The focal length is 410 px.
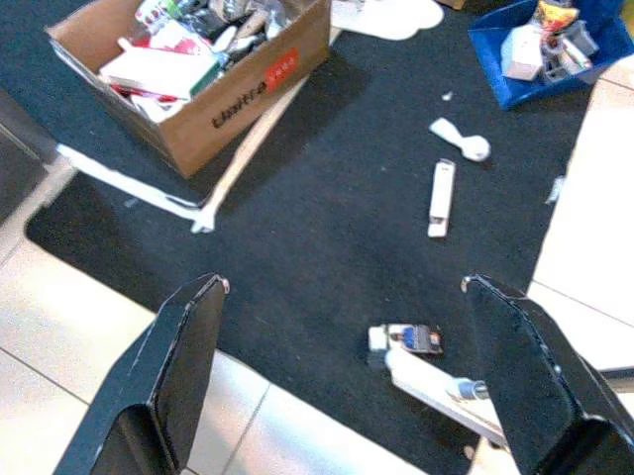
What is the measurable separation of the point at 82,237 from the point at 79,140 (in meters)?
0.237

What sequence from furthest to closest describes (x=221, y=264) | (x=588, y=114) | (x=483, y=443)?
1. (x=588, y=114)
2. (x=221, y=264)
3. (x=483, y=443)

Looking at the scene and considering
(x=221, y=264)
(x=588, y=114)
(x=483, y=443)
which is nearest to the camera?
(x=483, y=443)

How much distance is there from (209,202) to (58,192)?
1.047 ft

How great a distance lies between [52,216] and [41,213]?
0.086ft

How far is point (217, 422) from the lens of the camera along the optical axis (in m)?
0.687

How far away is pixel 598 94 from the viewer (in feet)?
3.117

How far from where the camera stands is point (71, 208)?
0.823 m

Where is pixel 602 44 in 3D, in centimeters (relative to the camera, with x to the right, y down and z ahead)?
(63.9, -42.9, 91.1)

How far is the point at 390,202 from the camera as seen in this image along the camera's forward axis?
0.831 metres

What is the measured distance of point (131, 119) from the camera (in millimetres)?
758

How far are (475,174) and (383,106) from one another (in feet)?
0.847

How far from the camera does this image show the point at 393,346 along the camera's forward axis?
705 millimetres

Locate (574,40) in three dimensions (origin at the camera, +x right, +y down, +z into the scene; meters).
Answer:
(0.588, -0.449, 0.932)

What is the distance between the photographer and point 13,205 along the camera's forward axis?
80.6 centimetres

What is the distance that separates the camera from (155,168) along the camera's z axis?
856 mm

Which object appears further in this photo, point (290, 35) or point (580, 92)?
point (580, 92)

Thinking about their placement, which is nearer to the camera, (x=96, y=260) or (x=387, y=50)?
(x=96, y=260)

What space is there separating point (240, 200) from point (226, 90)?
0.701 ft

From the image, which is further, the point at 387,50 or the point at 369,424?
the point at 387,50

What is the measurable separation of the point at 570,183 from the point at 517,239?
0.190 m

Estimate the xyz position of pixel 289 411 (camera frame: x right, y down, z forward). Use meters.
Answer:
(-0.053, 0.306, 0.691)

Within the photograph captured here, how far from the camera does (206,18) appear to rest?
0.861 m
